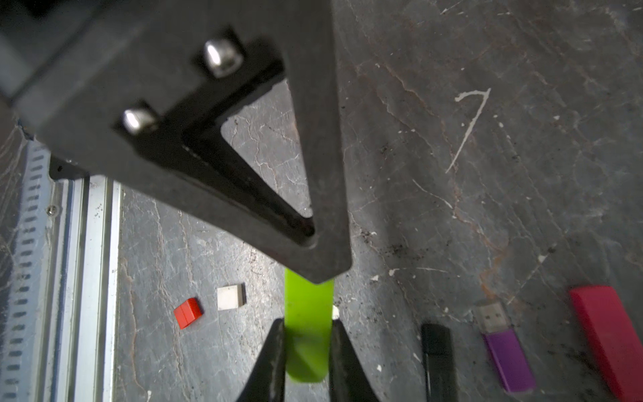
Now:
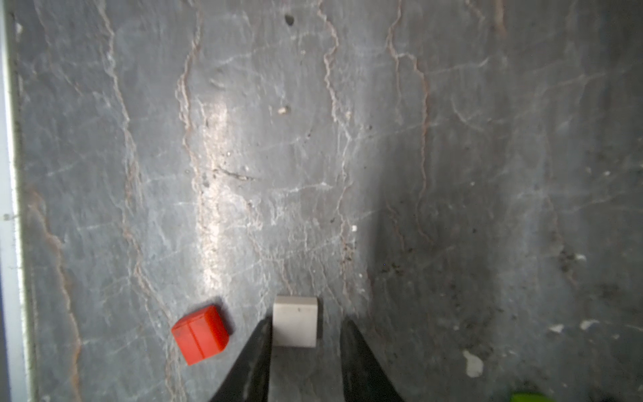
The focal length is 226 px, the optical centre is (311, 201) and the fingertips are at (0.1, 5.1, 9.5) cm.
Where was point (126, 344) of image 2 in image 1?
[155, 328]
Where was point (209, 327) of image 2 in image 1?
[191, 309]
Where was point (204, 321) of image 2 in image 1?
[188, 306]
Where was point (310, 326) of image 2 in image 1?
[234, 297]
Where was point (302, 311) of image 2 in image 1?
[230, 289]
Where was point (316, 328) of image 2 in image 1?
[237, 297]
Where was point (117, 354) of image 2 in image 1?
[151, 335]
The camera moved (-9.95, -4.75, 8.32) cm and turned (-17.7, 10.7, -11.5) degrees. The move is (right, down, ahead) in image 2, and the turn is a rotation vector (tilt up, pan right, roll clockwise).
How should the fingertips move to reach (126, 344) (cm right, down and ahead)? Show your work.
Same point in image 1: (155, 328)
Lens distortion: small
Without the rotation = (155, 328) rotated by (17.7, -10.7, 11.5) degrees = (87, 223)
Shift in y = 223 - 344 = -121 px
Pixels from centre = 223 - 201 = 22 px
Depth = (focal length * move down - pixels from centre * move ahead) / shift = (226 * (-4.75) - 22 * 8.32) / (-121) = (-1073.5 - 183.04) / (-121) = -1256.54 / (-121) = 10.4 cm
Right of the camera ~ -8.5 cm
Down from the camera ~ 6.2 cm
Offset = (right, down, depth) - fingertips = (-8.5, 6.2, 10.4) - (0.1, 5.1, 9.5) = (-8.6, 1.1, 0.9) cm
Would the fingertips close on that exact spot? no
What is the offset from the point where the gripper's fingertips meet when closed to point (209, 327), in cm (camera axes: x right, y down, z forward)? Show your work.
Same point in image 1: (191, 309)
Lens distortion: small
Without the rotation = (191, 309) rotated by (17.7, -10.7, 11.5) degrees = (130, 210)
Shift in y = 210 - 327 = -117 px
Pixels from centre = 210 - 201 = 9 px
Depth = (focal length * move down - pixels from centre * move ahead) / shift = (226 * (-4.75) - 9 * 8.32) / (-117) = (-1073.5 - 74.88) / (-117) = -1148.38 / (-117) = 9.8 cm
Right of the camera ~ -4.4 cm
Down from the camera ~ 5.1 cm
Offset = (right, down, depth) - fingertips = (-4.4, 5.1, 9.8) - (0.1, 5.1, 9.5) = (-4.5, 0.0, 0.3) cm
Would the fingertips close on that exact spot? maybe
